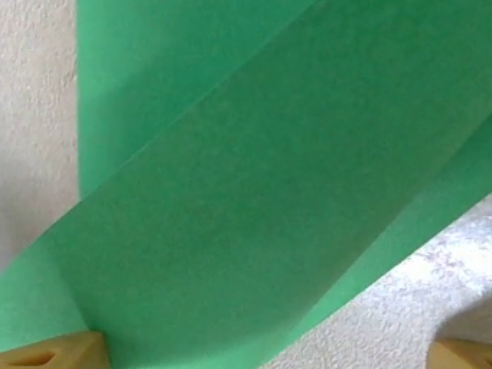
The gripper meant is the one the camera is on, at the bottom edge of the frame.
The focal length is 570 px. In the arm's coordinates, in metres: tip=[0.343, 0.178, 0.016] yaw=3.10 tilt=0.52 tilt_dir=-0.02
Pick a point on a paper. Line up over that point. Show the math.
Paper: at (318, 127)
Spot straight below the gripper: (280, 349)
Error right in the picture ≈ 0.007 m
Error up in the picture ≈ 0.044 m
Picture right, in the arm's axes = (cos(yaw), sin(yaw)) = (cos(3.10), sin(3.10)) = (-0.999, 0.042)
Picture up, in the arm's axes = (-sin(yaw), cos(yaw)) = (-0.042, -0.999)
Move = error right × picture right + error up × picture up = 0.007 × (-0.999, 0.042) + 0.044 × (-0.042, -0.999) = (-0.009, -0.044) m
Target = tip + move = (0.343, 0.178) + (-0.009, -0.044) = (0.334, 0.134) m
Length of the move = √((-0.009)² + (-0.044)²) = 0.045 m
Already lined up (within 0.02 m)? 0.045 ≥ 0.02, so no
